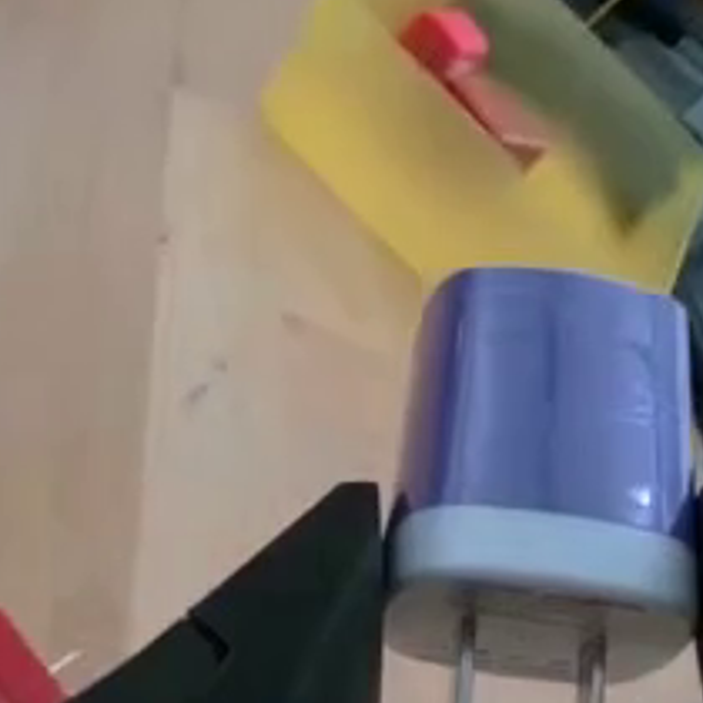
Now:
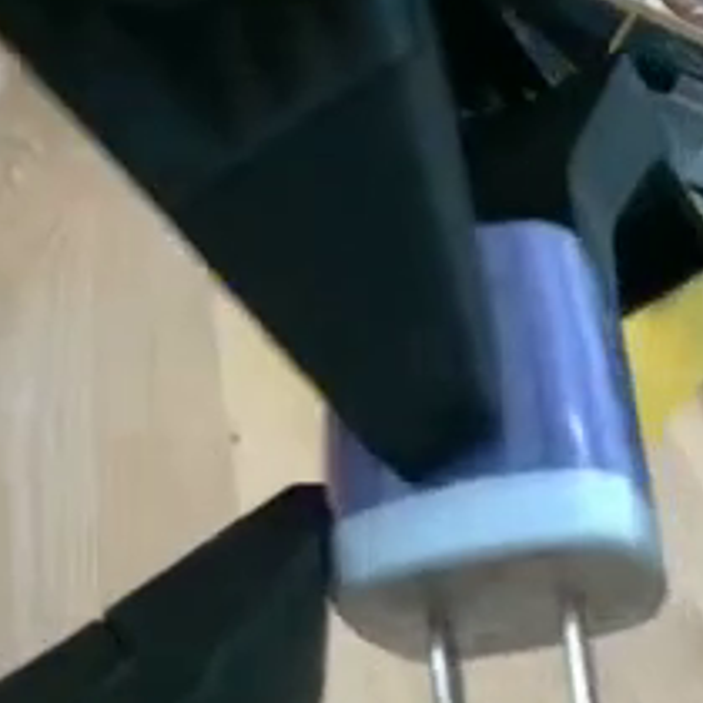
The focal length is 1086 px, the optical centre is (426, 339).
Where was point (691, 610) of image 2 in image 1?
hidden
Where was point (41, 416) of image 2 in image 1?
out of view
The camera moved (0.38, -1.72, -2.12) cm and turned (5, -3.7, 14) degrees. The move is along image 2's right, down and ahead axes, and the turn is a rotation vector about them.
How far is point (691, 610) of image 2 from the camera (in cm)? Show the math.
Match in image 1: hidden, so can't triangulate
Depth by eye ≈ 41.9 cm
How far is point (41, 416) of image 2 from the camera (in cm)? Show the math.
Match in image 1: out of view, so can't triangulate
Depth by eye ≈ 34.1 cm
